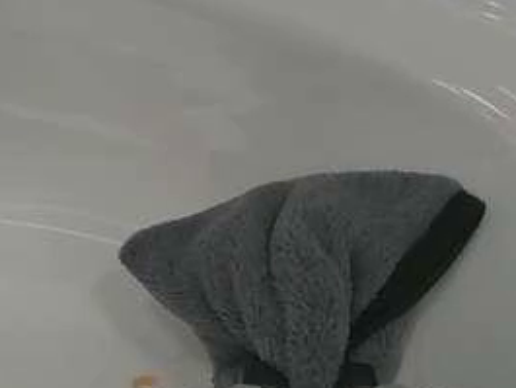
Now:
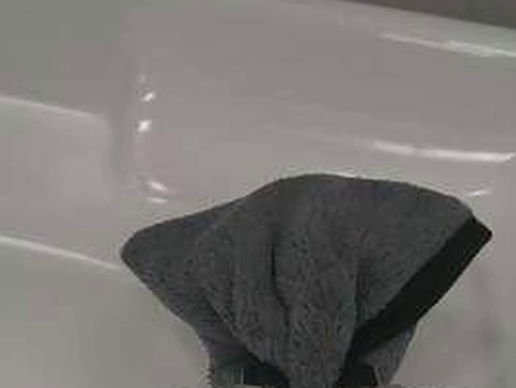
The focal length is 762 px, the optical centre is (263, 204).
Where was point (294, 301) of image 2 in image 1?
moved
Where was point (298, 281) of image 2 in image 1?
moved
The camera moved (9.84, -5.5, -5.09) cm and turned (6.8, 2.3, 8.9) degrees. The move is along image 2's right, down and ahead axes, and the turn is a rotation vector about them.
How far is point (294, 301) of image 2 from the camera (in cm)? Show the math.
Same point in image 1: it moved, so can't triangulate
Depth by eye ≈ 19.3 cm
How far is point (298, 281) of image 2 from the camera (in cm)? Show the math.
Same point in image 1: it moved, so can't triangulate
Depth by eye ≈ 19.5 cm
